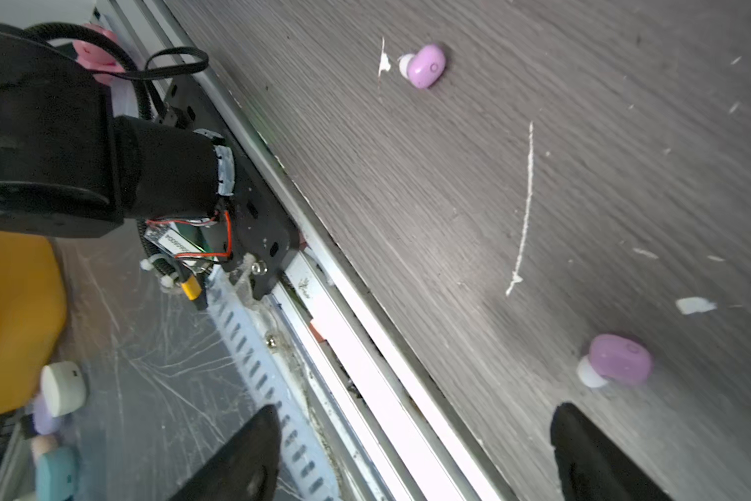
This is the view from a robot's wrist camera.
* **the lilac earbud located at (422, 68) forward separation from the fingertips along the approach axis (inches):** 5
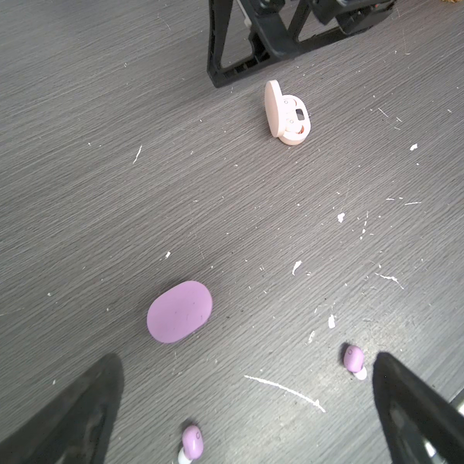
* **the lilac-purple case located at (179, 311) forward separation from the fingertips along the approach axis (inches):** 4
